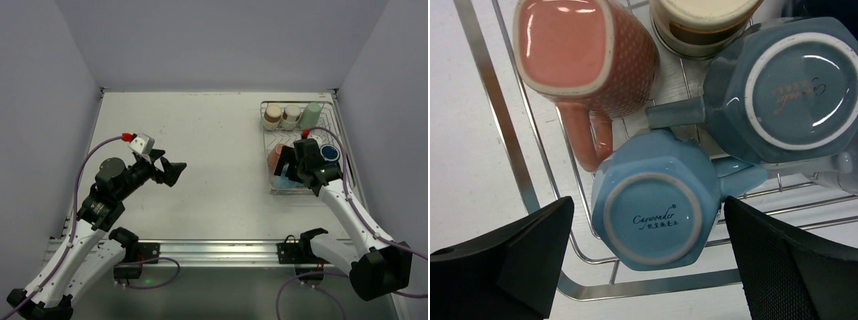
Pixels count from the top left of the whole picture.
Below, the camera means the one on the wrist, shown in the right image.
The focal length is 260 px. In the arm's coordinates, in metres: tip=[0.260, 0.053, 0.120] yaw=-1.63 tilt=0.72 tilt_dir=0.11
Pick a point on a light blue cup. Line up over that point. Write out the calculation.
Light blue cup: at (654, 210)
Spot straight below the gripper: (647, 195)
Offset right in the image ≈ 0.007 m
Offset up in the image ≈ -0.001 m
Image right, in the arm's axes = (cos(yaw), sin(yaw)) = (cos(-1.63), sin(-1.63)) = (-0.059, -0.998)
Image up, in the arm's axes = (-sin(yaw), cos(yaw)) = (0.998, -0.059)
Move = offset right * image right + offset up * image up = 0.007 * (-0.059, -0.998) + (-0.001) * (0.998, -0.059) = (-0.001, -0.007) m
New position = tip + move = (0.260, 0.053) + (-0.001, -0.007) = (0.259, 0.046) m
Distance to move = sqrt((-0.001)^2 + (-0.007)^2) = 0.007 m
Already lined up (within 0.02 m)? 0.007 < 0.02, so yes
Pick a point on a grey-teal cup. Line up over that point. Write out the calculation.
Grey-teal cup: at (790, 93)
Spot straight below the gripper: (647, 195)
Offset right in the image ≈ 0.064 m
Offset up in the image ≈ 0.054 m
Image right, in the arm's axes = (cos(yaw), sin(yaw)) = (cos(-1.63), sin(-1.63)) = (-0.059, -0.998)
Image up, in the arm's axes = (-sin(yaw), cos(yaw)) = (0.998, -0.059)
Move = offset right * image right + offset up * image up = 0.064 * (-0.059, -0.998) + 0.054 * (0.998, -0.059) = (0.050, -0.067) m
New position = tip + move = (0.260, 0.053) + (0.050, -0.067) = (0.310, -0.014) m
Distance to move = sqrt(0.050^2 + (-0.067)^2) = 0.084 m
Already lined up (within 0.02 m)? 0.084 >= 0.02, so no
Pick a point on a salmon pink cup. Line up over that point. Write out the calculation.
Salmon pink cup: at (584, 51)
Spot straight below the gripper: (647, 195)
Offset right in the image ≈ -0.026 m
Offset up in the image ≈ 0.074 m
Image right, in the arm's axes = (cos(yaw), sin(yaw)) = (cos(-1.63), sin(-1.63)) = (-0.059, -0.998)
Image up, in the arm's axes = (-sin(yaw), cos(yaw)) = (0.998, -0.059)
Move = offset right * image right + offset up * image up = -0.026 * (-0.059, -0.998) + 0.074 * (0.998, -0.059) = (0.075, 0.022) m
New position = tip + move = (0.260, 0.053) + (0.075, 0.022) = (0.335, 0.075) m
Distance to move = sqrt(0.075^2 + 0.022^2) = 0.078 m
Already lined up (within 0.02 m)? 0.078 >= 0.02, so no
